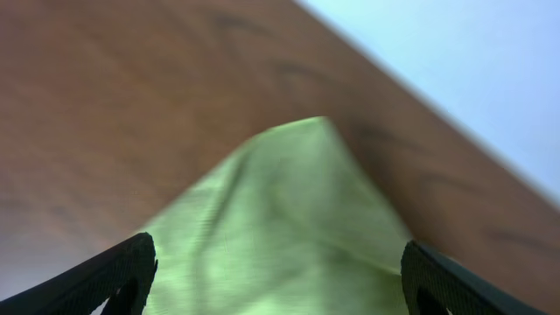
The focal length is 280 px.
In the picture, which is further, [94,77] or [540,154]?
[540,154]

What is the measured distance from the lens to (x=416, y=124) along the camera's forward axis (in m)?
0.344

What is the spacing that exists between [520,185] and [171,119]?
43.0cm

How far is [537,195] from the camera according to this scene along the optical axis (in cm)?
36.7

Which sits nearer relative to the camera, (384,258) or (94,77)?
(94,77)

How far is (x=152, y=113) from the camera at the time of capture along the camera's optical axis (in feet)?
0.848

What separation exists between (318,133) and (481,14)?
0.202 metres

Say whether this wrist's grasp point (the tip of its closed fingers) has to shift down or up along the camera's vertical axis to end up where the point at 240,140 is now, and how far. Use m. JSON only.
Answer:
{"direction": "up", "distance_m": 0.050}

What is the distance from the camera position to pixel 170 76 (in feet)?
0.903

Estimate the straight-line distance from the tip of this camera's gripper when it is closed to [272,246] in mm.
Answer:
164

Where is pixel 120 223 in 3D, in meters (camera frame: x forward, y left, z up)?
(0.224, 0.125, -0.053)

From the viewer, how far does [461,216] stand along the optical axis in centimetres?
32.1

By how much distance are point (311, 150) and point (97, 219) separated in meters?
0.199

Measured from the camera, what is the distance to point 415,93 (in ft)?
1.184

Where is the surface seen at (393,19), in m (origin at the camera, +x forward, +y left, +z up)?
(0.333, -0.137, 0.161)

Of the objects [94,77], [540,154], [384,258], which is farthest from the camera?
[540,154]

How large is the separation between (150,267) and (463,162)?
0.374 meters

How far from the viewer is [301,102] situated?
1.009 ft

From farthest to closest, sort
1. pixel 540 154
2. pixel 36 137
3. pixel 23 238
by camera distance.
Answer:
1. pixel 540 154
2. pixel 36 137
3. pixel 23 238

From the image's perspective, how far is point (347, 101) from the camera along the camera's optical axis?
12.83 inches

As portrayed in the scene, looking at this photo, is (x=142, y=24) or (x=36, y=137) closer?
(x=36, y=137)

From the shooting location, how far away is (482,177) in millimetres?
349

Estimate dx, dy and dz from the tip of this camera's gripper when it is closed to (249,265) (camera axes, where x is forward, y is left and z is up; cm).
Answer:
(14.7, 2.3, -5.8)

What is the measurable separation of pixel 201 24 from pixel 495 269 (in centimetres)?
42.0

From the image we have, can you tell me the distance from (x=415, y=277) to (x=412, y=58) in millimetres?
334

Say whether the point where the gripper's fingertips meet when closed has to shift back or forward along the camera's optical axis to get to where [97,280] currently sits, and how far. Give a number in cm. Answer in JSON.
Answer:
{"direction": "back", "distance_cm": 2.8}

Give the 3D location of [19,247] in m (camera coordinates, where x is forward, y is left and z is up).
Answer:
(0.202, 0.185, -0.065)
